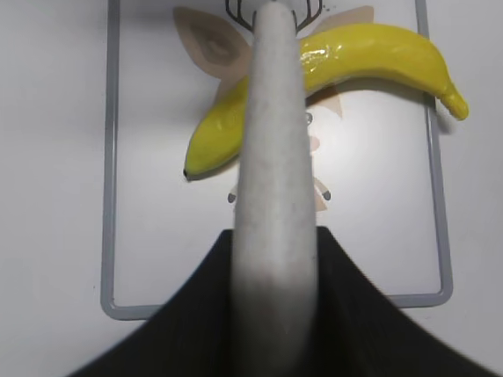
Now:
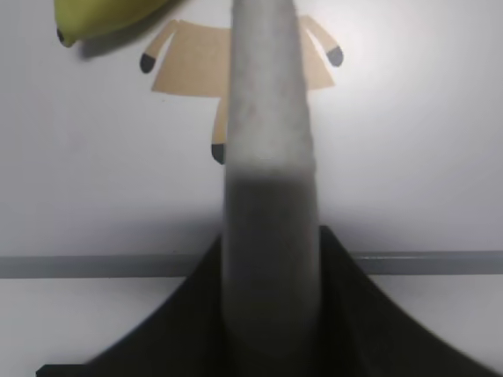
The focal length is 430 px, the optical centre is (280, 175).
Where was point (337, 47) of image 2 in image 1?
[327, 191]
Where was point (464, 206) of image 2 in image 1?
[392, 269]
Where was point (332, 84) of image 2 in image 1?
[326, 209]
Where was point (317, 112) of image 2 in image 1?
[318, 222]
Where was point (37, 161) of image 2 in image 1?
[169, 248]
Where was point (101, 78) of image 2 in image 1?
[207, 205]
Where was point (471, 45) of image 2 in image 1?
[389, 191]
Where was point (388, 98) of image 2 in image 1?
[353, 216]
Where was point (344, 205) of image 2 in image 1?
hidden
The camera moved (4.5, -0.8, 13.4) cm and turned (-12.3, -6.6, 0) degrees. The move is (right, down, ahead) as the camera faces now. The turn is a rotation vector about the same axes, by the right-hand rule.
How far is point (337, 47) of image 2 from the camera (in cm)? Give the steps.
Same point in image 1: (327, 191)
Lens distortion: small
Corrected for the turn = (327, 191) rotated by (12.3, 6.6, 0) degrees = (379, 97)
Parallax in y = 97 - 47 = 50 px
Pixels from centre = 97 - 175 = -78 px
Depth = (focal length · move down - pixels from centre · move ahead) / parallax = (430 · (-0.8) - (-78) · 13.4) / 50 = (-344 - (-1045.2)) / 50 = 701.2 / 50 = 14.0 cm
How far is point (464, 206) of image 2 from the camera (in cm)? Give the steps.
Same point in image 1: (392, 269)
Lens distortion: small
Corrected for the turn = (392, 269) rotated by (12.3, 6.6, 0) degrees = (444, 177)
Parallax in y = 177 - 206 = -29 px
Pixels from centre = 177 - 175 = 2 px
Depth = (focal length · move down - pixels from centre · move ahead) / parallax = (430 · (-0.8) - 2 · 13.4) / (-29) = (-344 - 26.8) / (-29) = -370.8 / (-29) = 12.8 cm
